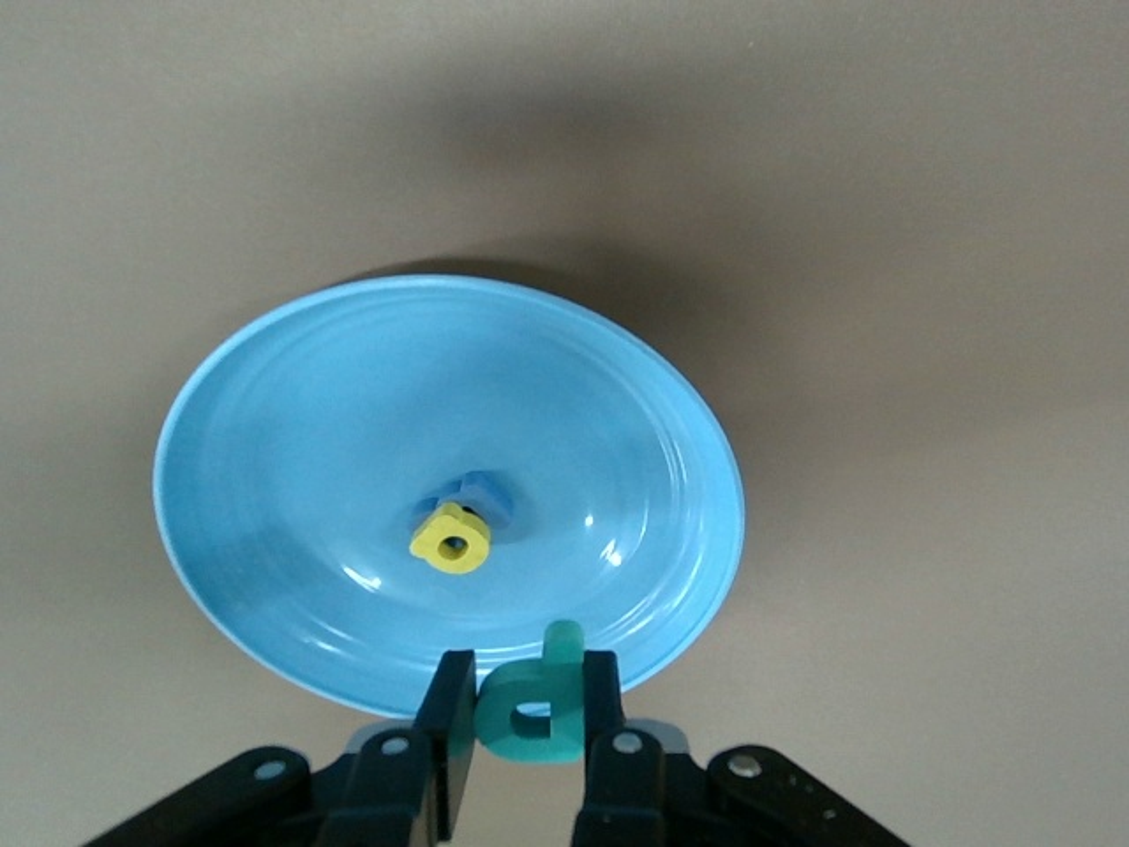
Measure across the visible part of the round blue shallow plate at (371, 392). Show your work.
Real size ≈ 18.8 cm
Edge pixels: (160, 526), (730, 454)
Size in the image = √((730 − 160)² + (526 − 454)²) = 575 px
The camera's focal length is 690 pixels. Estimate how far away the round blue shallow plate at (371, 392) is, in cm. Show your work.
Depth = focal length × real size ÷ size in the image = 690 × 18.8 ÷ 575 = 22.6 cm
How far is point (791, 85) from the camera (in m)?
0.186
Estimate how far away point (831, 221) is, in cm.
20.6
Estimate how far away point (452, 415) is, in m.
0.231
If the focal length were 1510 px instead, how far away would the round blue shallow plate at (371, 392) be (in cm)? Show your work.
Depth = focal length × real size ÷ size in the image = 1510 × 18.8 ÷ 575 = 49.4 cm
